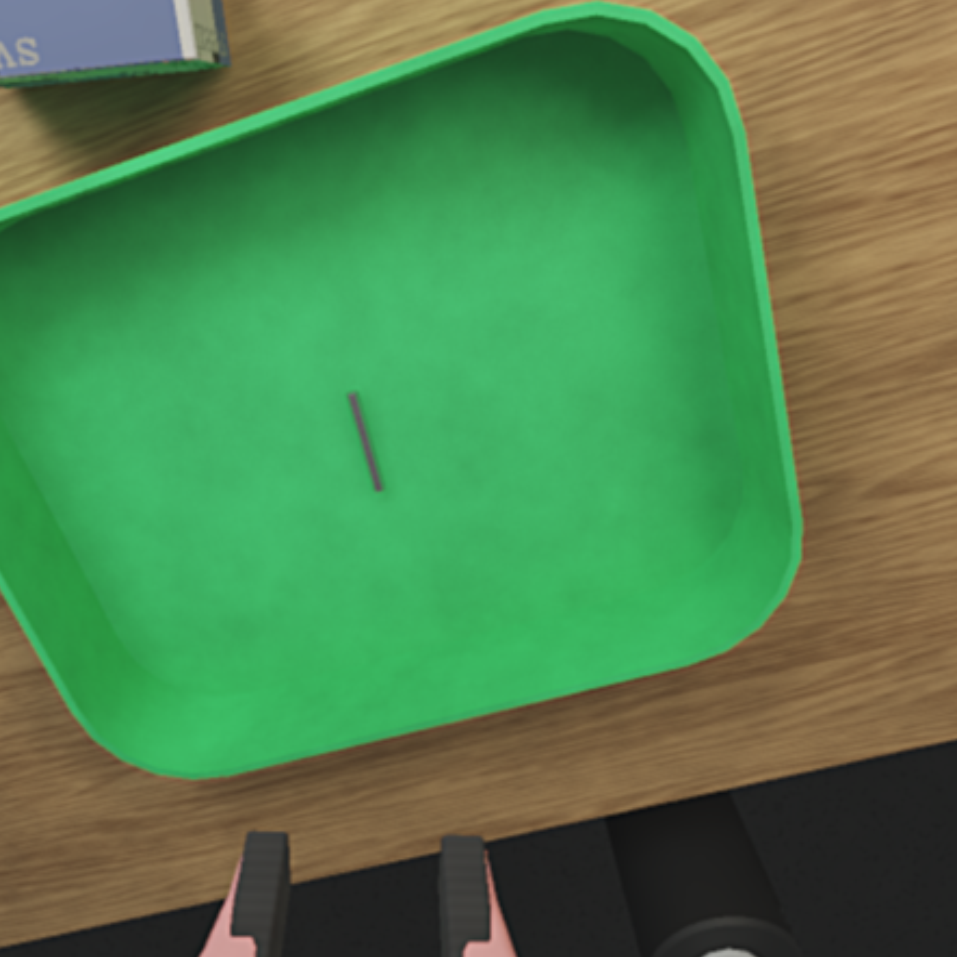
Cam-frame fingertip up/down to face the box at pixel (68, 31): up
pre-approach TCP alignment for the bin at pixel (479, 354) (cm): 4.0 to the right, then 0.8 up
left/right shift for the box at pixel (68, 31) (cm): 10.1 to the left
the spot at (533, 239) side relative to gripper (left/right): right
